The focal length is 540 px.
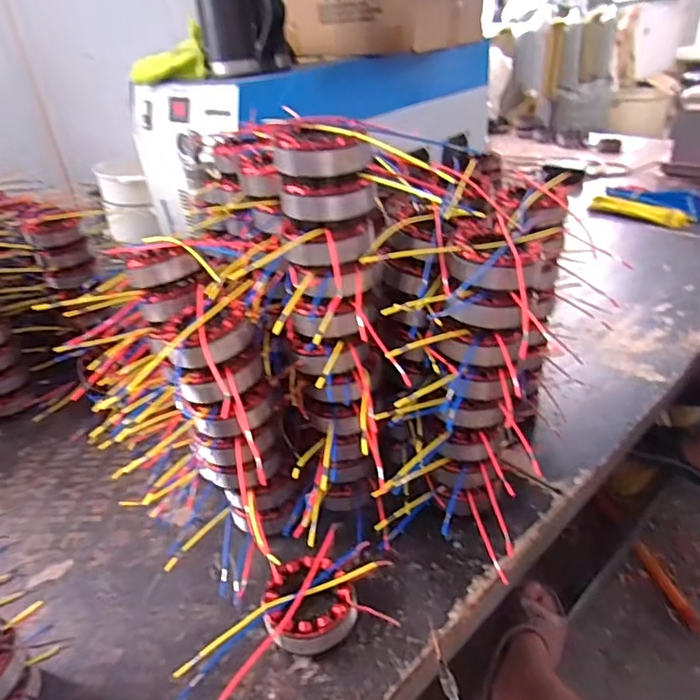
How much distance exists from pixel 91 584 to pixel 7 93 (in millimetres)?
1319

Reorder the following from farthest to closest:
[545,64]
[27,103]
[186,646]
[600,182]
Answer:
1. [545,64]
2. [600,182]
3. [27,103]
4. [186,646]

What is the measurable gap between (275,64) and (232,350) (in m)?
0.637

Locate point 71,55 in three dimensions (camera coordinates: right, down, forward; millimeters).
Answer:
(-734, -776, 1420)

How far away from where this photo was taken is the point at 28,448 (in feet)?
2.570

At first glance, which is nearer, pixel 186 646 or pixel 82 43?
pixel 186 646

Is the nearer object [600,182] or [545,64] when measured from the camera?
[600,182]

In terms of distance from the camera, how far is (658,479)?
111.7 centimetres

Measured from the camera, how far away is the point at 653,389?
2.509ft

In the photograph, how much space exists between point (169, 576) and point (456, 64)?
1120 mm

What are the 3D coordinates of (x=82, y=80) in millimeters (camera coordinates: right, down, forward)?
(-720, -725, 1450)

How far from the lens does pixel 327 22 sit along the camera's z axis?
3.344 feet

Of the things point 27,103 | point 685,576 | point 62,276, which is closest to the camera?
point 62,276

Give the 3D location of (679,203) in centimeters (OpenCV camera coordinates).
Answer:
(77.8, -34.7, 127.2)

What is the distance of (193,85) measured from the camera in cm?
94.6

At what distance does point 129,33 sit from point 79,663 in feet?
5.142

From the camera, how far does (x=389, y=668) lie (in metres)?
0.480

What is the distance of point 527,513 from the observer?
61.2cm

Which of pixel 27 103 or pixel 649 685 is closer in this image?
pixel 649 685

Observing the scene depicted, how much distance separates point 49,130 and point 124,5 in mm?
398

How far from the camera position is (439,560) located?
1.876ft

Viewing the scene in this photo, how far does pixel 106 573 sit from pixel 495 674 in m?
0.564

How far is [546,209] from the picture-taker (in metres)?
0.608
